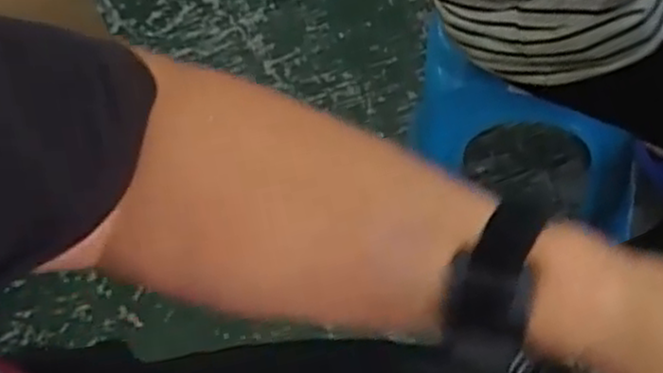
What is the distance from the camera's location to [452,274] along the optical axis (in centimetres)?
30.3

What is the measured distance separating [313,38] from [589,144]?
88.7 cm

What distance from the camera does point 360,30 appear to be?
1.70 m

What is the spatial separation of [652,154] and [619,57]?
48.8cm

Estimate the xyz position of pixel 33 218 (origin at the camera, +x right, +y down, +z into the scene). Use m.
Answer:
(-0.106, 0.011, 0.293)

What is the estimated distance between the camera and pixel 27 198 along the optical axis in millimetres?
286

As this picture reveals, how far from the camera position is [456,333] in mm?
319

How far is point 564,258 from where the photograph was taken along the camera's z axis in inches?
11.52

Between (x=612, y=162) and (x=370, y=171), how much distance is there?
2.397 feet

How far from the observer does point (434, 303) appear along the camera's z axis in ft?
1.03

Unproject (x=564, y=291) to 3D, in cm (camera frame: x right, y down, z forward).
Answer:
(9.2, 4.1, 28.7)

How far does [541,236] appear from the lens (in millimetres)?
298

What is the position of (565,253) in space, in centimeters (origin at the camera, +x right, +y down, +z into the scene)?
(9.5, 2.7, 29.3)

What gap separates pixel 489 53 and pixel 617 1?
160 millimetres

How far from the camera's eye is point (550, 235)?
29.9cm

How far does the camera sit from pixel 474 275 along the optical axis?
0.30 metres

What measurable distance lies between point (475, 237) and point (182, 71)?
0.14 meters

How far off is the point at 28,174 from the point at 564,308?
20.4 cm
